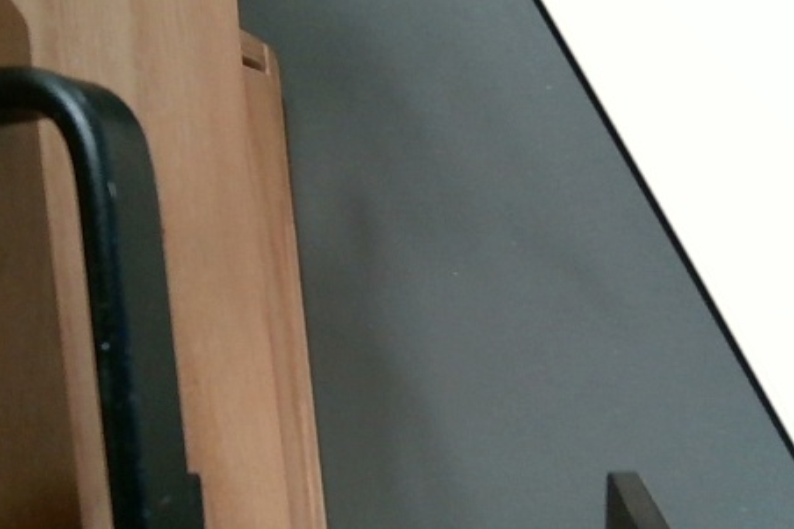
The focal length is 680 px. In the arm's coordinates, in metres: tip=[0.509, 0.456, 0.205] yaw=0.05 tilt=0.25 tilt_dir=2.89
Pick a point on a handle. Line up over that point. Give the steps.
Handle: at (155, 492)
Spot straight below the gripper: (525, 325)
Offset right in the image ≈ -0.027 m
Offset up in the image ≈ 0.015 m (measured in the arm's xy plane; from this camera angle, the point appears below the landing spot)
Image right, in the arm's axes = (cos(yaw), sin(yaw)) = (cos(0.05), sin(0.05)) = (0.999, 0.050)
Image up, in the arm's axes = (-sin(yaw), cos(yaw)) = (-0.050, 0.999)
Move = offset right * image right + offset up * image up = -0.027 * (0.999, 0.050) + 0.015 * (-0.050, 0.999) = (-0.028, 0.014) m
New position = tip + move = (0.509, 0.456) + (-0.028, 0.014) = (0.481, 0.470) m
Distance to move = sqrt((-0.028)^2 + 0.014^2) = 0.031 m
Lined up to begin with (within 0.02 m)? 0.031 >= 0.02, so no
